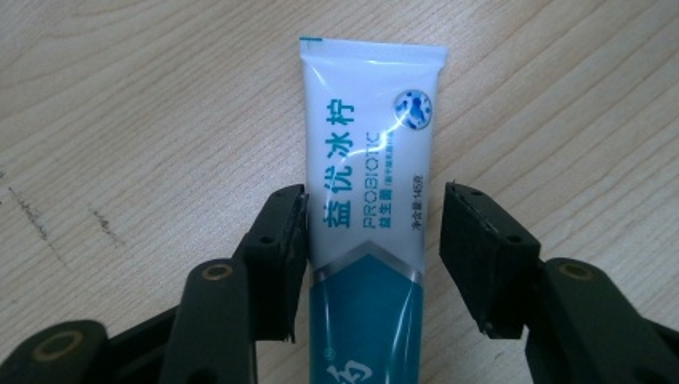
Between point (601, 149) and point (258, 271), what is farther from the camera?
point (601, 149)

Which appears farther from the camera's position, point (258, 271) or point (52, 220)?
point (52, 220)

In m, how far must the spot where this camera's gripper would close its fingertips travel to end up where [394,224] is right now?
0.01

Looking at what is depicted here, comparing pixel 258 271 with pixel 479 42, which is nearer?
pixel 258 271

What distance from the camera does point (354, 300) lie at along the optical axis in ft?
0.34

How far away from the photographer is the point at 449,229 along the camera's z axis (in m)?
0.09

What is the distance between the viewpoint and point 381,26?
118 millimetres

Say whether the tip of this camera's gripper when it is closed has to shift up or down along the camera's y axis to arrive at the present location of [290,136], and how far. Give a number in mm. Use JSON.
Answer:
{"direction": "up", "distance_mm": 27}

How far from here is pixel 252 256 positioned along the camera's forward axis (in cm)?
7.0

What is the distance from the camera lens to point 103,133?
0.404 ft

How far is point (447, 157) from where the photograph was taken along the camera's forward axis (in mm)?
119

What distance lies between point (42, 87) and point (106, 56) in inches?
1.02

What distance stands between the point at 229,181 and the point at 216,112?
24 mm

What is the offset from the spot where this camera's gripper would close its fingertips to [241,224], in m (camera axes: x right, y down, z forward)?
(-0.044, 0.004, 0.009)

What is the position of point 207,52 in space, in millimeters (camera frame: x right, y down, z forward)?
(-46, -49, 121)

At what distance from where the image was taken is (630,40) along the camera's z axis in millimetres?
115

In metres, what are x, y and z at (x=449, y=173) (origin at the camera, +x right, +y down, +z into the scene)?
(0.037, -0.006, 0.119)

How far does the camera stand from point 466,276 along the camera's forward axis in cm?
8.3

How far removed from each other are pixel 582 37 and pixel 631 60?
18mm

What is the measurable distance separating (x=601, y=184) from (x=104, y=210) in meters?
0.17

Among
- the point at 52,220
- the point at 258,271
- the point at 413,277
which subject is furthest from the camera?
the point at 52,220

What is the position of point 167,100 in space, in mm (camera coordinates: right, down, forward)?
(-61, -32, 122)

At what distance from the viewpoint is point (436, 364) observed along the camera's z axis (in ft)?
0.40

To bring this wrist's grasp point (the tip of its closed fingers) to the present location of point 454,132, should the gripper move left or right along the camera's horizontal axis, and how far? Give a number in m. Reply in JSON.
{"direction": "right", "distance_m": 0.029}

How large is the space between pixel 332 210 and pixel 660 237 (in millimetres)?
112

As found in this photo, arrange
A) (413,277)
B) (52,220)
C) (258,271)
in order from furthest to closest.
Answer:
1. (52,220)
2. (413,277)
3. (258,271)

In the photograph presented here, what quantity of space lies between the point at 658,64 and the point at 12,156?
0.23 metres
